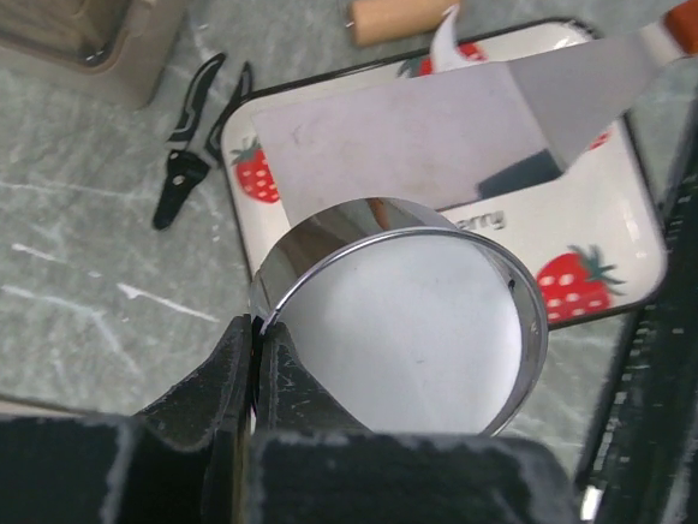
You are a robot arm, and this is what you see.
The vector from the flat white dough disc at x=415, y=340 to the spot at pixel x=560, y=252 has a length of 0.37 meters.
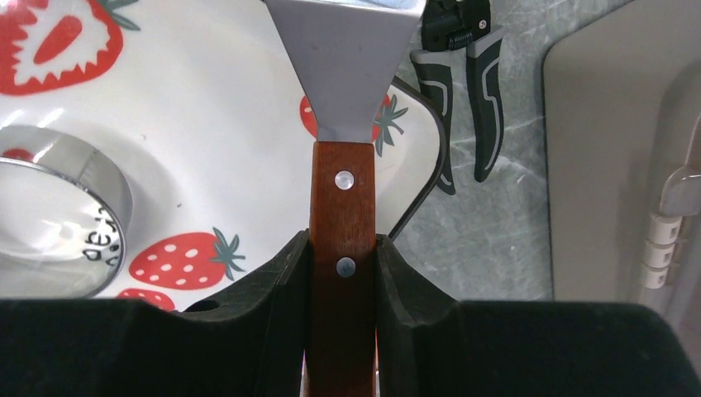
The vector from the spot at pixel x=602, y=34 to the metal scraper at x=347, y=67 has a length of 0.17 meters.
